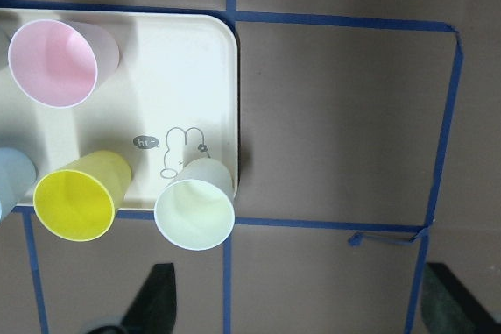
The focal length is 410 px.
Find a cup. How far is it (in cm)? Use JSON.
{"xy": [77, 198], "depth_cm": 43.4}
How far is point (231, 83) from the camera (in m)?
0.434
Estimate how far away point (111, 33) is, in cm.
41.8
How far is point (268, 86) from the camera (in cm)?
43.8
